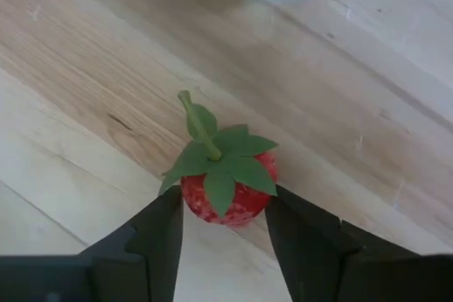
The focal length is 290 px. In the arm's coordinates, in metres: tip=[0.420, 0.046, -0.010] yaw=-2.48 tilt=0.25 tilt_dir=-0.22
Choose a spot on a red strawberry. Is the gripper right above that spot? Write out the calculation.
Red strawberry: pixel (225, 184)
Spot straight below the gripper: (225, 194)
Error right in the image ≈ 0.001 m
Error up in the image ≈ 0.011 m
Image right, in the arm's axes = (cos(yaw), sin(yaw)) = (cos(-2.48), sin(-2.48)) = (-0.789, -0.614)
Image up, in the arm's axes = (-sin(yaw), cos(yaw)) = (0.614, -0.789)
Move = error right * image right + error up * image up = 0.001 * (-0.789, -0.614) + 0.011 * (0.614, -0.789) = (0.006, -0.009) m
New position = tip + move = (0.420, 0.046) + (0.006, -0.009) = (0.426, 0.037) m
Distance to move = sqrt(0.006^2 + (-0.009)^2) = 0.011 m
Lined up (within 0.02 m)? 0.011 < 0.02, so yes
